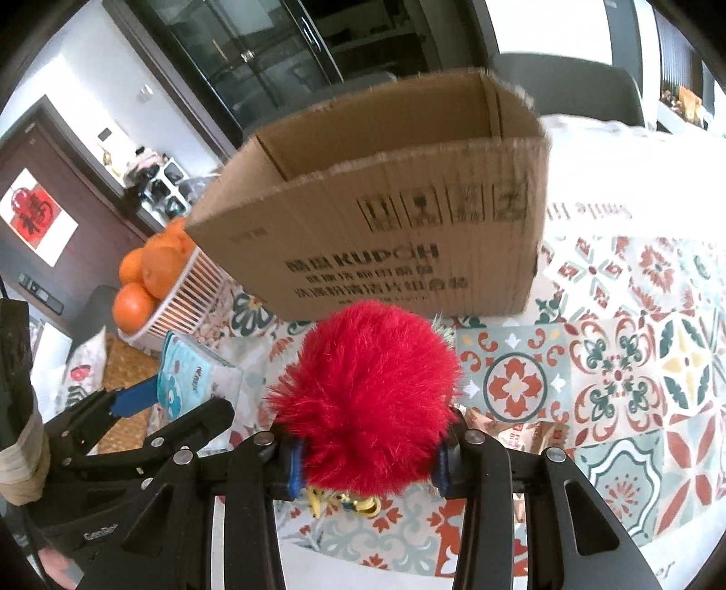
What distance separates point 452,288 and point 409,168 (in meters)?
0.097

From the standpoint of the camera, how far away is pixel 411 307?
0.213 m

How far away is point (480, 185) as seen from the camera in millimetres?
104

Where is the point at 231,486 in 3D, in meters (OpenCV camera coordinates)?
(-0.035, 0.044, 0.055)

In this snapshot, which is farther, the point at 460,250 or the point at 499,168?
the point at 460,250

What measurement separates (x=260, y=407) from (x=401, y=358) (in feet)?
0.716

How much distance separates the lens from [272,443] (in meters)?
0.076

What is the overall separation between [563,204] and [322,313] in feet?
0.927

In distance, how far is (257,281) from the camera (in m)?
0.211

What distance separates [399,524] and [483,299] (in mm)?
175

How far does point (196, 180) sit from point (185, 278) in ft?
4.897

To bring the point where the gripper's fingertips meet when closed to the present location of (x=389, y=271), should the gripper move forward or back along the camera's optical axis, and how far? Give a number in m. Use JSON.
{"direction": "forward", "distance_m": 0.045}

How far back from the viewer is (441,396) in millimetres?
85

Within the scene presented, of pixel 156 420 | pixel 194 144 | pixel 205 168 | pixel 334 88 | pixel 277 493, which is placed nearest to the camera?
pixel 277 493

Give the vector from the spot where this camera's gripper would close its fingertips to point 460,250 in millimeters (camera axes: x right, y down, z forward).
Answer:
(50, -70, 16)

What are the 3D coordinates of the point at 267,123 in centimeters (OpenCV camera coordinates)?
(-20.7, -39.2, 45.7)

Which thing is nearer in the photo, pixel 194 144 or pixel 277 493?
pixel 277 493

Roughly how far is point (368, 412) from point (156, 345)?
1.312ft

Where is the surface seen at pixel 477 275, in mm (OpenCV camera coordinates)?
(68, -23, 163)

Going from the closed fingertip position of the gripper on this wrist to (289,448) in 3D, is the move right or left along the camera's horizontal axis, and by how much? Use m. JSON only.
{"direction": "left", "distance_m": 0.025}

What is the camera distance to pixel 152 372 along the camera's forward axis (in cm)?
33.2

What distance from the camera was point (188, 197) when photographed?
137.4 cm

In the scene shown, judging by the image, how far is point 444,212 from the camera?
0.400ft

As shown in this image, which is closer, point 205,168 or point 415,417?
point 415,417

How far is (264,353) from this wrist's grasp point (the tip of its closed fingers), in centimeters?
18.6

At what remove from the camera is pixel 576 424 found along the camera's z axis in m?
0.147

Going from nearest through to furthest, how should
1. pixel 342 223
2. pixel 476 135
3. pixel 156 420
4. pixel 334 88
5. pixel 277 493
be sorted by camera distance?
pixel 277 493 → pixel 342 223 → pixel 476 135 → pixel 156 420 → pixel 334 88
